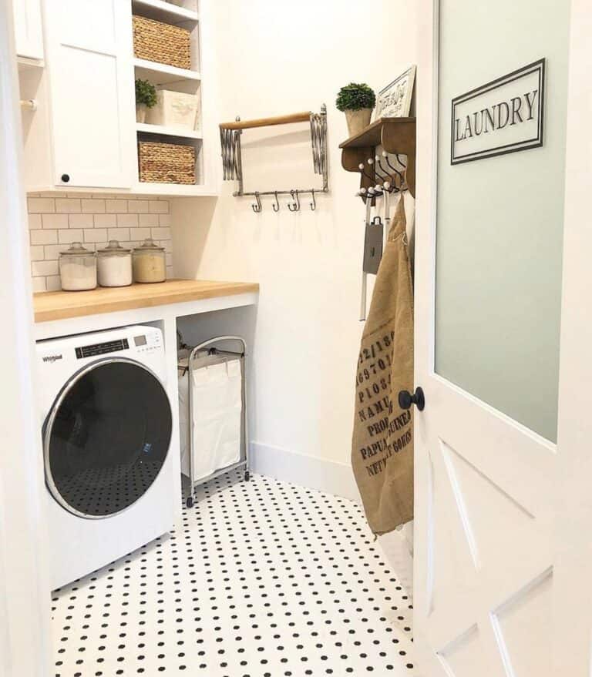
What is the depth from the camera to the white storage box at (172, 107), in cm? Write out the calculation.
Opposite edges: (147, 111), (198, 118)
Actual span across the line of sight: about 24.8 cm
Apparent span = sqrt((198 - 147)^2 + (118 - 111)^2) = 51 px
Focal length: about 670 px
Distance = focal length * actual span / apparent span = 670 * 24.8 / 51 = 325.8 cm
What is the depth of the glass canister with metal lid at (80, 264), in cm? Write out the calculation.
Opposite edges: (77, 242), (77, 291)
Actual span across the line of sight: about 22.6 cm
Apparent span = 291 - 242 = 49 px
Distance = focal length * actual span / apparent span = 670 * 22.6 / 49 = 309.0 cm
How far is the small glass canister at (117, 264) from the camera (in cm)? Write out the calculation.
Opposite edges: (114, 240), (114, 287)
Actual span across the line of sight: about 22.6 cm
Apparent span = 287 - 240 = 47 px
Distance = focal length * actual span / apparent span = 670 * 22.6 / 47 = 322.2 cm
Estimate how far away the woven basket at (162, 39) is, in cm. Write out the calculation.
Opposite edges: (132, 36), (191, 49)
Actual span across the line of sight: about 28.3 cm
Apparent span = sqrt((191 - 132)^2 + (49 - 36)^2) = 60 px
Distance = focal length * actual span / apparent span = 670 * 28.3 / 60 = 316.0 cm
